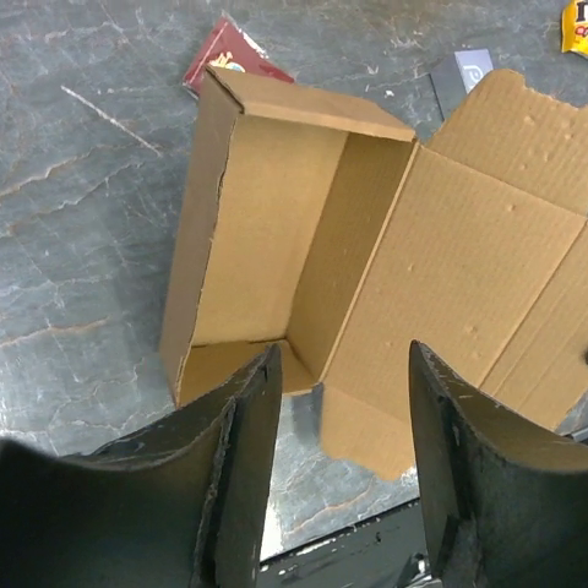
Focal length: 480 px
In the image, to move the red packet to the box located at 338,239, is the direction down or up?
Answer: down
Horizontally in the image, which side of the gripper is the red packet on?
Answer: left
The box located at 338,239 is the destination. Which way should the red packet be pushed: left or right?
Answer: right
